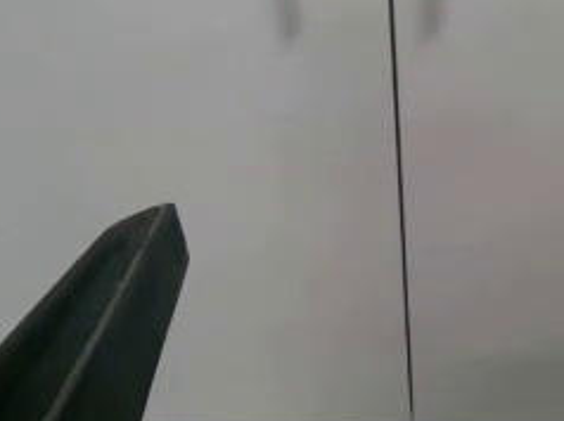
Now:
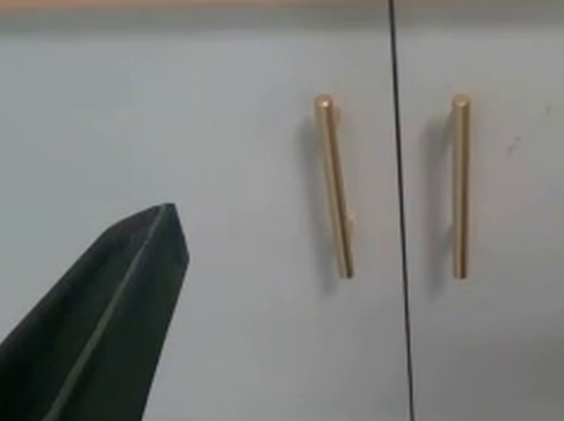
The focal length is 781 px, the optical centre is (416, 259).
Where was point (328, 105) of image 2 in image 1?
out of view
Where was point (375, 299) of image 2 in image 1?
[350, 32]
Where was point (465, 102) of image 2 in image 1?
out of view
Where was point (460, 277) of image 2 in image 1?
out of view
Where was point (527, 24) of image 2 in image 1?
out of view
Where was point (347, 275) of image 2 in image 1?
out of view
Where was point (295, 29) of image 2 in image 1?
out of view
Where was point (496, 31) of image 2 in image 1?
out of view
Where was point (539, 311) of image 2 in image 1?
out of view
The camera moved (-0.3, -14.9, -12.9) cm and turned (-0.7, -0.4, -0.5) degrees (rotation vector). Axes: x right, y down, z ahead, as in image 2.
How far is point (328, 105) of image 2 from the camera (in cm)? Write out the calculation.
Same point in image 1: out of view, so can't triangulate
Depth ~ 41.1 cm
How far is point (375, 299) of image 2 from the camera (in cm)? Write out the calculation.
Same point in image 1: (350, 32)
Lens distortion: small
With the camera's turn undone = (350, 32) rotated by (0.7, 0.4, 0.5) degrees = (357, 21)
Disparity in y = 21 - 299 = -278 px
Pixels from centre = 21 - 259 = -238 px
Depth = (focal length * move down - pixels from centre * move ahead) / disparity = (781 * (-14.9) - (-238) * (-12.9)) / (-278) = (-11636.9 - 3070.2) / (-278) = -14707.1 / (-278) = 52.9 cm
